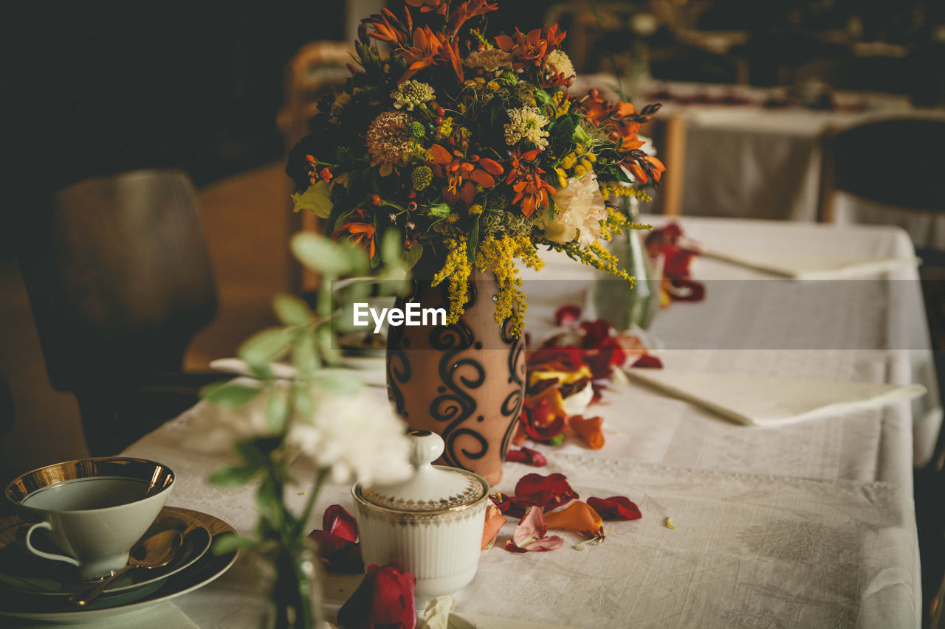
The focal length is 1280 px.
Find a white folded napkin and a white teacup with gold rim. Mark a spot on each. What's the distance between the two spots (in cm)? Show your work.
White folded napkin: pixel (773, 394), depth ~ 129.0 cm
White teacup with gold rim: pixel (91, 508), depth ~ 88.6 cm
Gap across the image ~ 56.9 cm
Depth gap = 129.0 - 88.6 = 40.4 cm
Straight-line distance = sqrt(gap across the image**2 + depth gap**2) = sqrt(56.9**2 + 40.4**2) = 69.8 cm
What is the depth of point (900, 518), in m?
1.000
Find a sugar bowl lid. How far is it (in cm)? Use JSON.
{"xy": [427, 483], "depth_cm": 86.5}
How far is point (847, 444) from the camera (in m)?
1.156
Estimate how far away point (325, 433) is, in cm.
67.0
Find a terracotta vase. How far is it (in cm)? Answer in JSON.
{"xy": [461, 377], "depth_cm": 102.8}
